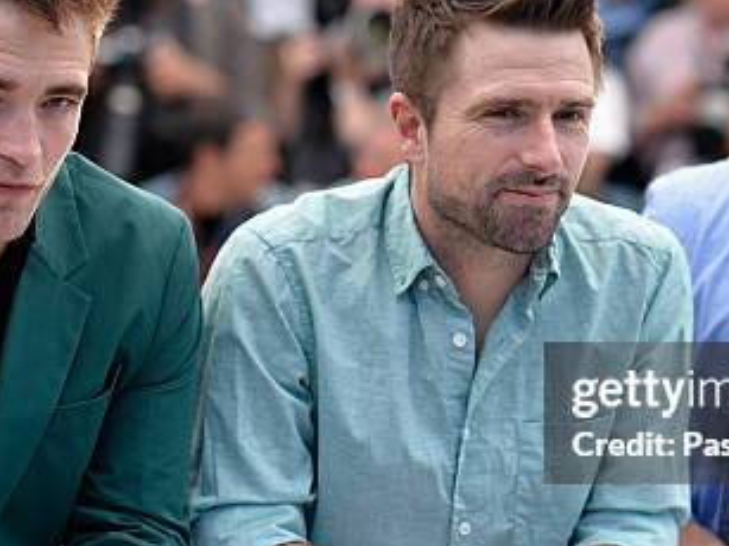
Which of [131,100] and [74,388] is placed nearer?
[74,388]

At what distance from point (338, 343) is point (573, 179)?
1.18 ft

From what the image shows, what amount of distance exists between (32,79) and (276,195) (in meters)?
3.21

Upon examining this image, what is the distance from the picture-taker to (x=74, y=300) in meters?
2.39

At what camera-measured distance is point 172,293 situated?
2.45m

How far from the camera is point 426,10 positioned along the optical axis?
260cm

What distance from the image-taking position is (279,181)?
5470 millimetres

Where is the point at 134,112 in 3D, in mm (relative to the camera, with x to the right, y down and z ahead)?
(-598, -416, 5368)

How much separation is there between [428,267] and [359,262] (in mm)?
92

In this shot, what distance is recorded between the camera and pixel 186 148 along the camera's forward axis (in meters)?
5.38

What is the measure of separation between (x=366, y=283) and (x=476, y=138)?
0.79 ft

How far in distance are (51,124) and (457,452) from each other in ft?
2.25

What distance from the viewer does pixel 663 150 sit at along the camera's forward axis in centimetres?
578

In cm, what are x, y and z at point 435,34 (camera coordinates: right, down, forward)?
(9, -30, 258)

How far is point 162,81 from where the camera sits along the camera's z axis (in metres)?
5.45

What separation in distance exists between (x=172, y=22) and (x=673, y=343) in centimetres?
310

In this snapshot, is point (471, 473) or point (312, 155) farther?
point (312, 155)

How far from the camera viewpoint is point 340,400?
8.45ft

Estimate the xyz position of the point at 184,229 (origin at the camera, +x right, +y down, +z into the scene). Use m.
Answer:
(-0.22, -0.05, 2.50)

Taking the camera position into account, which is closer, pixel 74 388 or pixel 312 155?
pixel 74 388

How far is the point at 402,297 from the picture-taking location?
2.61 m
